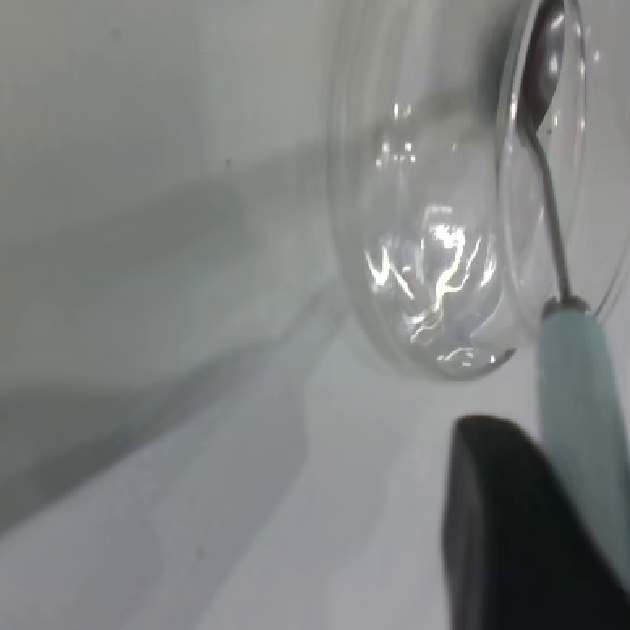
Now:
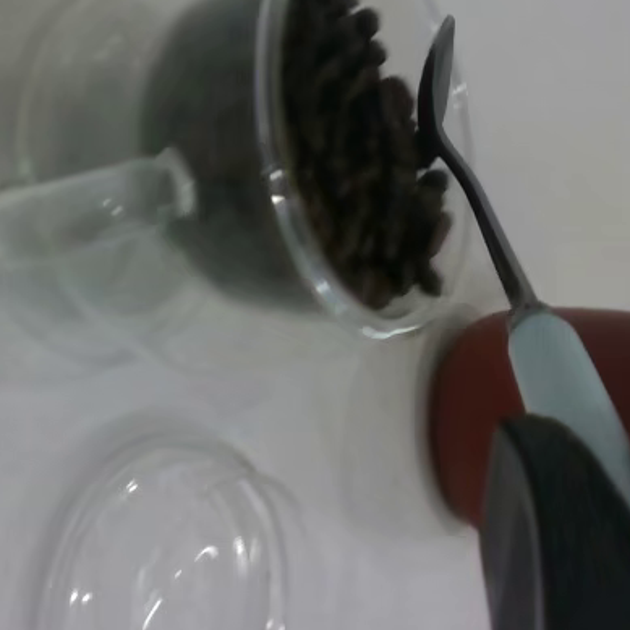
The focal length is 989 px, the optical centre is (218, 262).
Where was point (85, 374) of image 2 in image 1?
out of view
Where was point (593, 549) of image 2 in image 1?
on the gripper
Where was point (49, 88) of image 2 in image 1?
out of view
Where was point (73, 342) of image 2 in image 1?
out of view
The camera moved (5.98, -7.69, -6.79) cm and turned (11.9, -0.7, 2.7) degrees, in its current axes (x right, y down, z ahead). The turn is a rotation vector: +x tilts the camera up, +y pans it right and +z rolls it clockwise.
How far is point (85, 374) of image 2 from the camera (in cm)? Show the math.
Match in image 1: out of view, so can't triangulate
Depth ≈ 23.8 cm
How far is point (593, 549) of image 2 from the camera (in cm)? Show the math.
Match in image 1: it moves with the camera, so can't triangulate
Depth ≈ 9.2 cm
